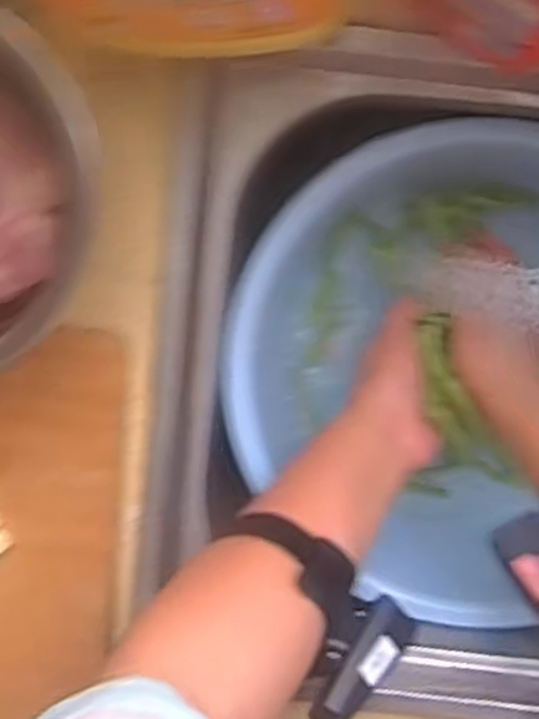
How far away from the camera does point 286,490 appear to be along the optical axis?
0.485 metres

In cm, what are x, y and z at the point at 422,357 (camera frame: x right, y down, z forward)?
(10.3, -0.2, 57.7)

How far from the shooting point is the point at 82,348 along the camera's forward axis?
1.616 ft

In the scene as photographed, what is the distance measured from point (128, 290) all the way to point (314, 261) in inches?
6.68

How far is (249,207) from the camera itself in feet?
1.660

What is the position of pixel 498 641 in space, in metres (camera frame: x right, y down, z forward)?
(0.149, 0.181, 0.574)

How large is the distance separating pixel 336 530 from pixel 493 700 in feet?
0.578

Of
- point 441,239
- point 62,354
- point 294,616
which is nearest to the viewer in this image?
point 294,616

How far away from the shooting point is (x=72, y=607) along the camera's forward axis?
1.746 feet

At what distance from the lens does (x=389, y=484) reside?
0.511 metres

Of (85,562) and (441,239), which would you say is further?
(441,239)

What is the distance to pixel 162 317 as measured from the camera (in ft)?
1.656

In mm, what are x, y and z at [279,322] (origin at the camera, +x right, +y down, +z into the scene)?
(7, -26, 590)

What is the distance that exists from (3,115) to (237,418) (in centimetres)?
23.5

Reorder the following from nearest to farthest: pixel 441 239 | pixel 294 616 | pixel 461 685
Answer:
pixel 294 616, pixel 461 685, pixel 441 239

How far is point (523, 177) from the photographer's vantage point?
0.585m

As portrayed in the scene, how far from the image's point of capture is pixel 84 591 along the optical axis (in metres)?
0.531

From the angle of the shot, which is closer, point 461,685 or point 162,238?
point 162,238

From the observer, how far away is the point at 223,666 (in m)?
0.419

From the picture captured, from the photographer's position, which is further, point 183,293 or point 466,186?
point 466,186

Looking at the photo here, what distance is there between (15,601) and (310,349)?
0.858ft

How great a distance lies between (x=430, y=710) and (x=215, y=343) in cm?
26.4

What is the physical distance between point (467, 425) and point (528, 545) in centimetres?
10.4
